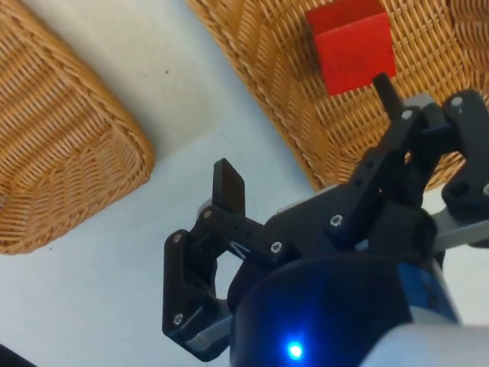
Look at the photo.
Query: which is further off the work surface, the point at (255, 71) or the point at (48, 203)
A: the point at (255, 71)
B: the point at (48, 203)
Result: A
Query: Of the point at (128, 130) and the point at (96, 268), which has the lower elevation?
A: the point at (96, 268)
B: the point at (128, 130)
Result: A
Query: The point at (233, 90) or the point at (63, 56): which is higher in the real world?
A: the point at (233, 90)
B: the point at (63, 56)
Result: B
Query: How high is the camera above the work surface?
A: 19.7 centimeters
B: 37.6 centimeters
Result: B
